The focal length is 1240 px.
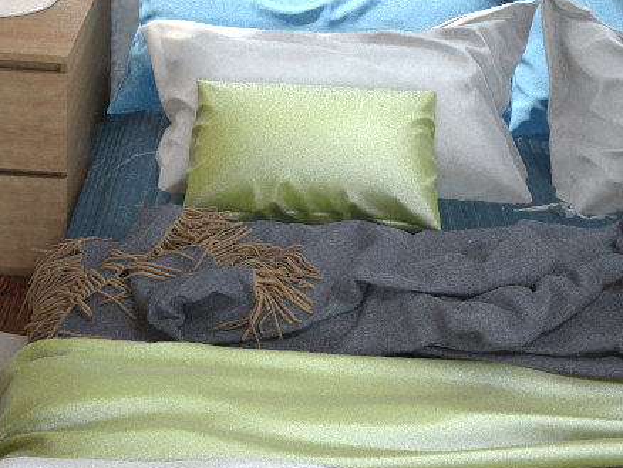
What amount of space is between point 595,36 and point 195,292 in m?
1.08

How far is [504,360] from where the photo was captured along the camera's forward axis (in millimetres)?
1854

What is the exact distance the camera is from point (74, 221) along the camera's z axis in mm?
2427

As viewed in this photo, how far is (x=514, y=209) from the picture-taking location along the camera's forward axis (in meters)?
2.42

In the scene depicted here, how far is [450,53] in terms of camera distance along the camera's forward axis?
249 cm

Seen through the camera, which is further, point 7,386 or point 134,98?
point 134,98

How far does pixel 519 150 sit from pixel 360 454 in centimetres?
118

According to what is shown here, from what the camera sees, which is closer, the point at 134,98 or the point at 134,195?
the point at 134,195

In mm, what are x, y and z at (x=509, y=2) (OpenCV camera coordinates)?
(456, -530, 2812)

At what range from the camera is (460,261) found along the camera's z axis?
6.37 ft

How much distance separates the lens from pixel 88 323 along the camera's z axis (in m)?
1.98

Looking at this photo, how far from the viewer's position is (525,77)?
2.73 meters

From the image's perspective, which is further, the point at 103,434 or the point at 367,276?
the point at 367,276

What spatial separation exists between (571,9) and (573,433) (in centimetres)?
109

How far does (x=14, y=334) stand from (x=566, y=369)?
3.63 feet

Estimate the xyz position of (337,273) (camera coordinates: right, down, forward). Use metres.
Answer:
(0.04, 0.06, 2.00)

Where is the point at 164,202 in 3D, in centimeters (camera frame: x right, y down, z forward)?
(-28, -6, 234)

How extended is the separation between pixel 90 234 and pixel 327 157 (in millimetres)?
464

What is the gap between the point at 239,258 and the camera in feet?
6.68

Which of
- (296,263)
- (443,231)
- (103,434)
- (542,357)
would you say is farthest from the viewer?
(443,231)

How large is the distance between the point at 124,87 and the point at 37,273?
0.66 m

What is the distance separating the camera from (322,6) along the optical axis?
2.66 metres

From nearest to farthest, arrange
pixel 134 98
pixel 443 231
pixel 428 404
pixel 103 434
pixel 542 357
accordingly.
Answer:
1. pixel 103 434
2. pixel 428 404
3. pixel 542 357
4. pixel 443 231
5. pixel 134 98
